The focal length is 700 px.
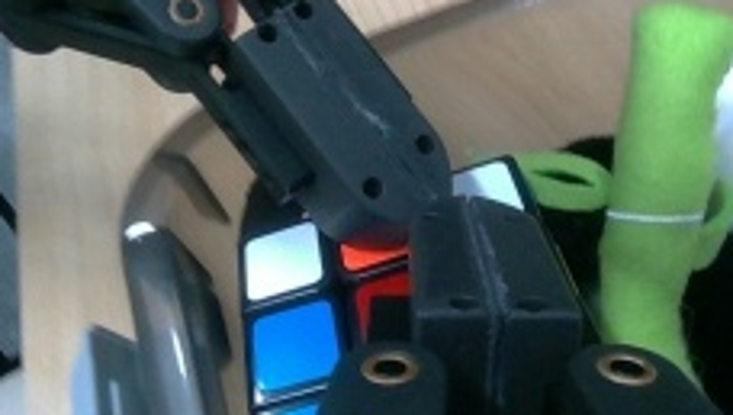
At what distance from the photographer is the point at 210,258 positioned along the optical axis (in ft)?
0.53

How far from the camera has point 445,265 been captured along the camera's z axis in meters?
0.08

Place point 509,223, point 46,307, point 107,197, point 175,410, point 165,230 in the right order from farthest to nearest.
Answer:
point 107,197 → point 46,307 → point 165,230 → point 175,410 → point 509,223

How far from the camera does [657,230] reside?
125 mm

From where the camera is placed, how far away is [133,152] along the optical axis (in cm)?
35.1

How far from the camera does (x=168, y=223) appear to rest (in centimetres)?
15.3

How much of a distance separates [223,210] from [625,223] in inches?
3.70

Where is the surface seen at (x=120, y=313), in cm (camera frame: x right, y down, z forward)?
(-10.1, 4.4, 29.2)

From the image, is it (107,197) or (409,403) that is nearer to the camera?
(409,403)

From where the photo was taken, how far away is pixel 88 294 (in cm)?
30.2

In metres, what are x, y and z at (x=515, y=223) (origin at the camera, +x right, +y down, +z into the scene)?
(0.020, 0.002, 0.092)

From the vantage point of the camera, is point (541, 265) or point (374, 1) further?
point (374, 1)

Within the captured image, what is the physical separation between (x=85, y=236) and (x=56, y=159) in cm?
5.9

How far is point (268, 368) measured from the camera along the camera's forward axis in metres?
0.10

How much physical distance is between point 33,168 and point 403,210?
31.5 centimetres

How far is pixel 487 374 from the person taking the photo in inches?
2.98

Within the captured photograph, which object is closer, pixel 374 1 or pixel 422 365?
pixel 422 365

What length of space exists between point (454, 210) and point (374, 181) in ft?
0.04

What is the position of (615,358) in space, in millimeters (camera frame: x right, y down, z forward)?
(26, 16, 70)

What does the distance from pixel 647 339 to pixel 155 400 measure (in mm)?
89

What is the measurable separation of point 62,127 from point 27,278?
0.308 ft

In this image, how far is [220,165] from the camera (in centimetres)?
17.2

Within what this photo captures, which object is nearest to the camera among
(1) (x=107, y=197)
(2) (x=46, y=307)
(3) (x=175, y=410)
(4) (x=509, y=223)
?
(4) (x=509, y=223)
